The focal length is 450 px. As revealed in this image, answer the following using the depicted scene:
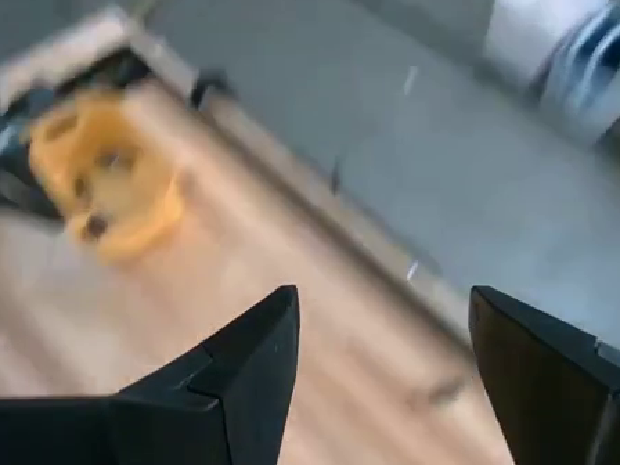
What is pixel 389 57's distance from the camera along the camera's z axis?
76.55 inches

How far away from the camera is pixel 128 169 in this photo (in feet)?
2.130

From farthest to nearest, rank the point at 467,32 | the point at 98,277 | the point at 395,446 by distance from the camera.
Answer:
the point at 467,32 > the point at 98,277 > the point at 395,446

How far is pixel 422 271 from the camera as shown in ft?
1.798

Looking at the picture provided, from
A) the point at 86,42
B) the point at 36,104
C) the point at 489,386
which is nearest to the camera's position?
the point at 489,386

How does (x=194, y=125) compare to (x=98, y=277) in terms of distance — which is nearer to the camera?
(x=98, y=277)

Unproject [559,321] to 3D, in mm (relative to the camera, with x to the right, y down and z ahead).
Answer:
(47, 17, 80)

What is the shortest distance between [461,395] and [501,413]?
0.444m

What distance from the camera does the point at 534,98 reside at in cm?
180.4

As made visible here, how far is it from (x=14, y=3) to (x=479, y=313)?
8.869 ft

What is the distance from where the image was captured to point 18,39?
6.708 ft

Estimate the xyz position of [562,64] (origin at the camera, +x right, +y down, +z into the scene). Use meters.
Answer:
(0.947, -0.632, 1.598)

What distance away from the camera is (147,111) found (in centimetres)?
70.5

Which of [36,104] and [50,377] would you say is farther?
[50,377]

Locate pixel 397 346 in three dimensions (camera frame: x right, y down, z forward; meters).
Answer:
(0.103, 0.132, 0.516)

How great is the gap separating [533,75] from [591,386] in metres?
2.059

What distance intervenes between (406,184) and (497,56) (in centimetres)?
79.4

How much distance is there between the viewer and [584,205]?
1.557 metres

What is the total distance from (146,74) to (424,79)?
1.419 meters

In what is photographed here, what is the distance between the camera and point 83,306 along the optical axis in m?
0.563

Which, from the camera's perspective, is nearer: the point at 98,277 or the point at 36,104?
the point at 36,104

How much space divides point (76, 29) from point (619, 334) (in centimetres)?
161.6

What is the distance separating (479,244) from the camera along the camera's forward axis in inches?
59.40
